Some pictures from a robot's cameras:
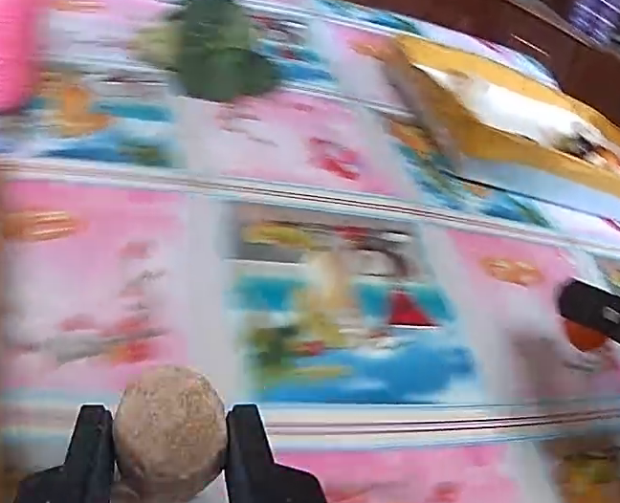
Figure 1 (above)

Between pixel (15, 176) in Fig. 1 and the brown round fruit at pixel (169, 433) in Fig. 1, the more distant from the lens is pixel (15, 176) in Fig. 1.
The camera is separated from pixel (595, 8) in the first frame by 141 cm.
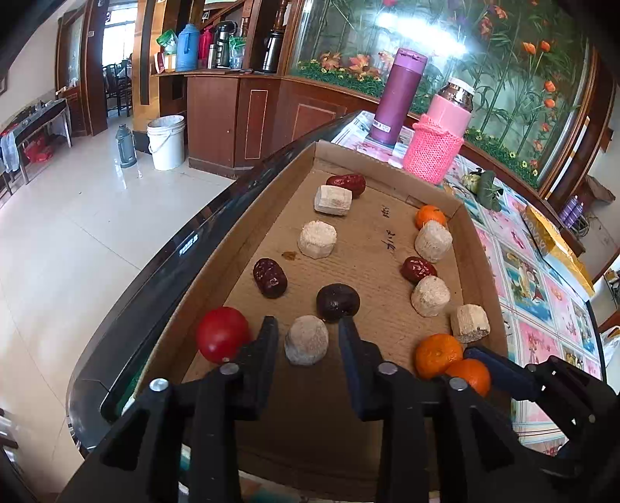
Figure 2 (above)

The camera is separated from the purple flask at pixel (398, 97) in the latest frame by 36 cm.
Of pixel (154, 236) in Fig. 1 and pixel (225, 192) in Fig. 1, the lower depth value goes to pixel (154, 236) in Fig. 1.
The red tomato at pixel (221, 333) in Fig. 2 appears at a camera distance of 11 cm.
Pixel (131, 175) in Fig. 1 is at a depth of 31 cm.
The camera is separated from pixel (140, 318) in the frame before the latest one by 24 cm.
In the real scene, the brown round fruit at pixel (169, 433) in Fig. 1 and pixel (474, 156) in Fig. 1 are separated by 36 cm, point to point.
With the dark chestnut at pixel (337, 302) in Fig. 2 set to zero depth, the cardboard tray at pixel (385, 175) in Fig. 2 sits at 13 cm.
